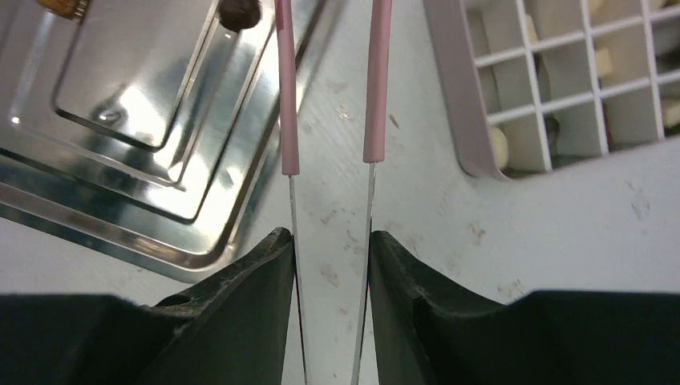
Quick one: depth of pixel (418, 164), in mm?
about 296 mm
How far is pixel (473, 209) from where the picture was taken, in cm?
about 30.5 cm
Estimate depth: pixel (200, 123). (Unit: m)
about 0.274 m
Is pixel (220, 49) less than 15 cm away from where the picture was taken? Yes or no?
no
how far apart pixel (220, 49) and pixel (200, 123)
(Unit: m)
about 0.060 m
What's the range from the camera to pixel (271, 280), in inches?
about 3.7 in
